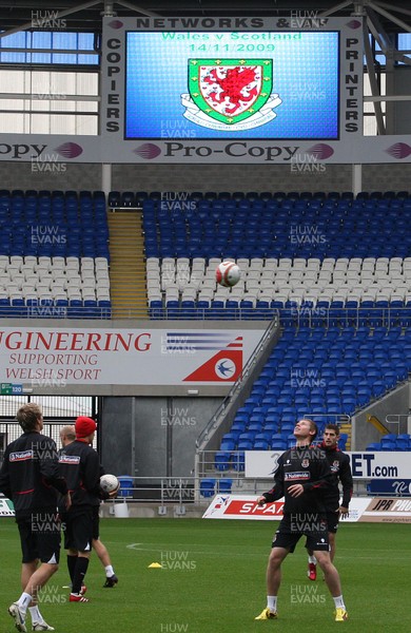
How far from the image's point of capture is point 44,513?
11.3 m

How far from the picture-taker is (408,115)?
48594 mm

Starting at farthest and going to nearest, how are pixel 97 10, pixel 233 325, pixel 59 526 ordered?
pixel 97 10 → pixel 233 325 → pixel 59 526

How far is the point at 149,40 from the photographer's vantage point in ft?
144

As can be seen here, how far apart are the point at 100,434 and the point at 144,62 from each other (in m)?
13.1

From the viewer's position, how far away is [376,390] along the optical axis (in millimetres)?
36188

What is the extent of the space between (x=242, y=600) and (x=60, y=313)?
2600 cm

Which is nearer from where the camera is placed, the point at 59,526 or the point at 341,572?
the point at 59,526

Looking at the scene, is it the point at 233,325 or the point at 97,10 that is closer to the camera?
the point at 233,325

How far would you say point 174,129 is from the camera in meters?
43.8

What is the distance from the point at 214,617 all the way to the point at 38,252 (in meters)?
31.0

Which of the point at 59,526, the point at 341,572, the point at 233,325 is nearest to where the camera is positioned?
the point at 59,526

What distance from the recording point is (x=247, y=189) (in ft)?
156

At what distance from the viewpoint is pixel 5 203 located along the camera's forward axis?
44906mm

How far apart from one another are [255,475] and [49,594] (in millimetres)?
18257

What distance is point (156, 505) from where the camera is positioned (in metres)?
32.6

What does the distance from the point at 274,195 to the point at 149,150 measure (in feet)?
17.1

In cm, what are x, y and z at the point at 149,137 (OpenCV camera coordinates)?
(-190, -601, 4378)

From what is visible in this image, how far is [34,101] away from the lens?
48250mm

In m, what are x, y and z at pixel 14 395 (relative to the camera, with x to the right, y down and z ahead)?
(-5.50, 2.26, 37.41)

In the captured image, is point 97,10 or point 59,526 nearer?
point 59,526

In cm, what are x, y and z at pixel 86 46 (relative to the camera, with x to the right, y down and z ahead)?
(-440, -999, 4825)

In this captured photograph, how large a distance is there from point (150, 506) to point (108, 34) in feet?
59.8
